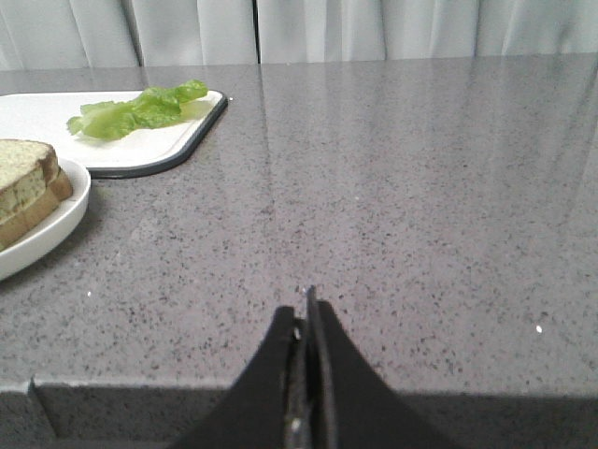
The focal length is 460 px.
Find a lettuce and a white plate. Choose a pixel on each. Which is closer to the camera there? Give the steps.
Lettuce: pixel (106, 121), depth ~ 43.2 cm
White plate: pixel (44, 238), depth ~ 26.2 cm
Comparison: 26.2 < 43.2
Closer to the camera: white plate
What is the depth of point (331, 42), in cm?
71.9
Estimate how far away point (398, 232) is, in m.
0.286
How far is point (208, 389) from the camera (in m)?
0.191
